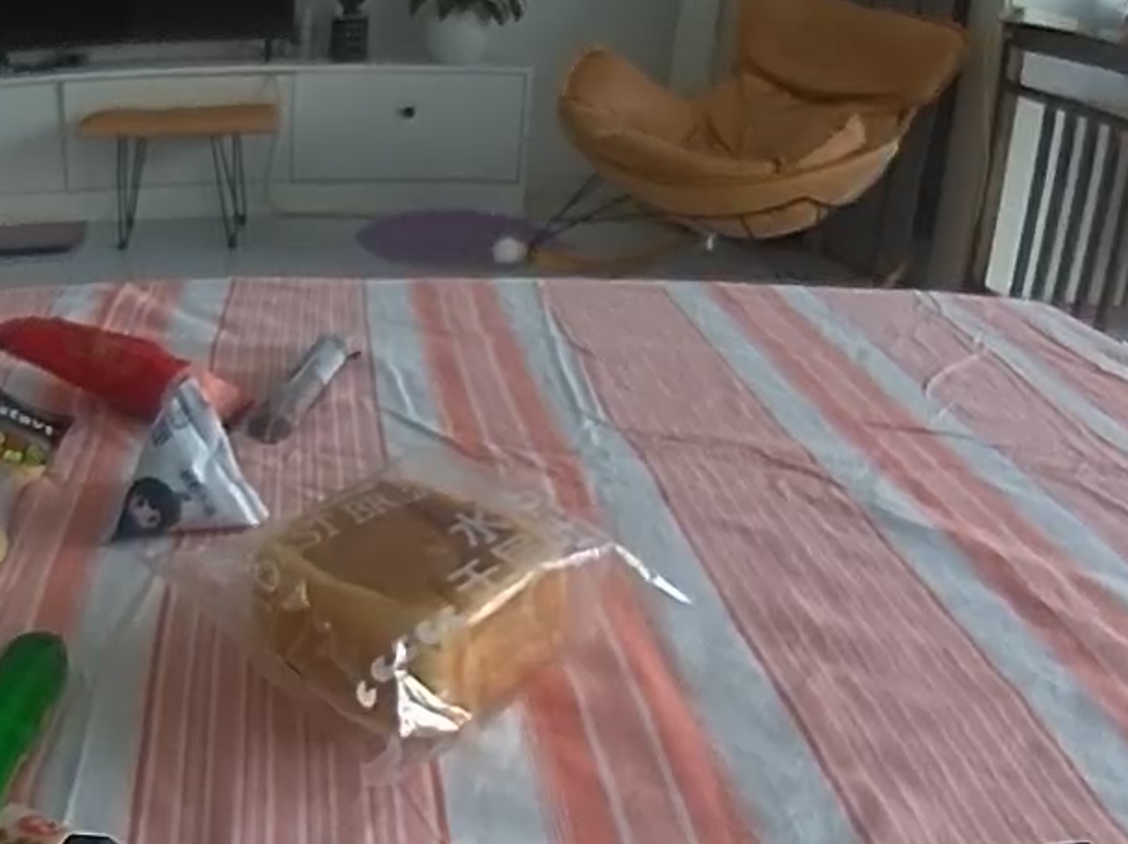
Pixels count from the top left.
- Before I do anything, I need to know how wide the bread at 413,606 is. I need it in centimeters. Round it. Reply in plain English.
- The width across the bread at 413,606 works out to 9cm.
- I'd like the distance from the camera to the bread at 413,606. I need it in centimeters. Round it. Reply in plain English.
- From the lens, the bread at 413,606 is about 29cm away.
